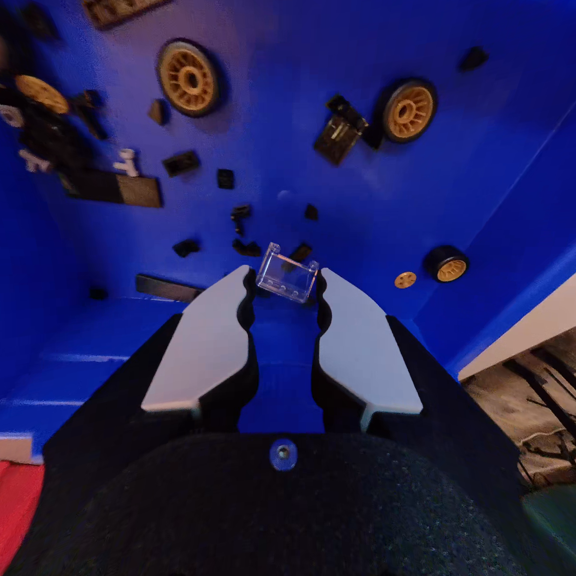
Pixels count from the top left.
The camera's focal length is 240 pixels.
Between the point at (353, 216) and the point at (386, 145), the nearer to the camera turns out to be the point at (386, 145).
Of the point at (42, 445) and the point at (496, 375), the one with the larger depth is the point at (496, 375).
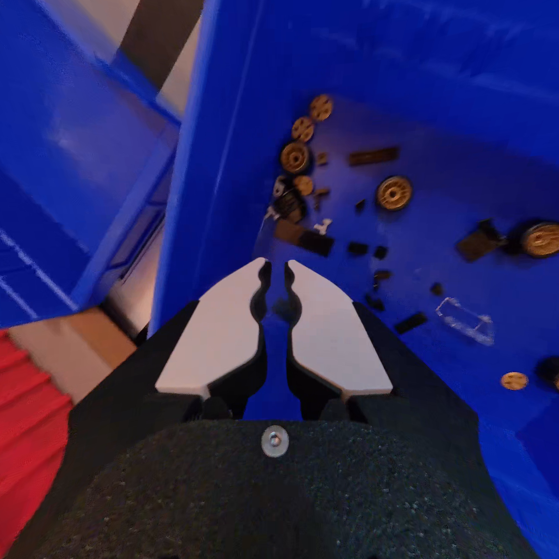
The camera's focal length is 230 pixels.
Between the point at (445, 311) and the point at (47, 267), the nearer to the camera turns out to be the point at (445, 311).
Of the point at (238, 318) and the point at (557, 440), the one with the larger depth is the point at (557, 440).
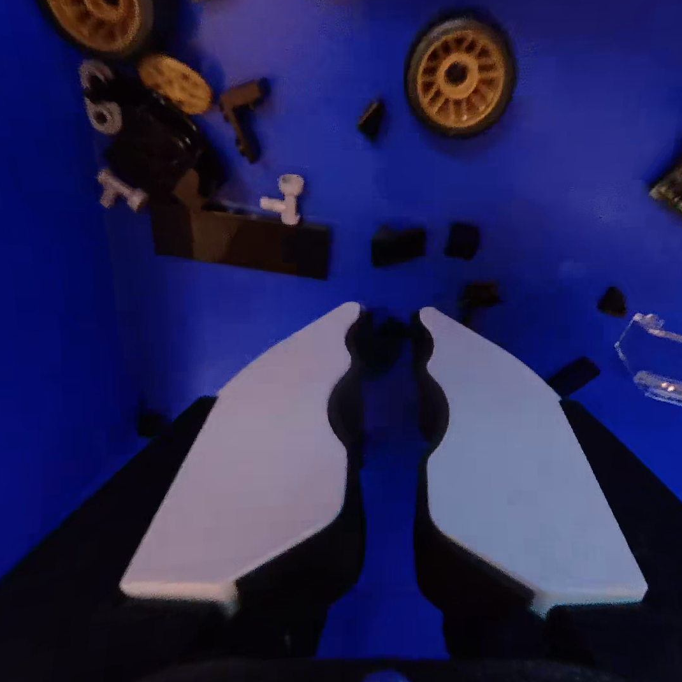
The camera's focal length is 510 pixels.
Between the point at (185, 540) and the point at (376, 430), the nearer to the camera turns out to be the point at (185, 540).
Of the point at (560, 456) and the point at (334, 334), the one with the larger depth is the point at (334, 334).
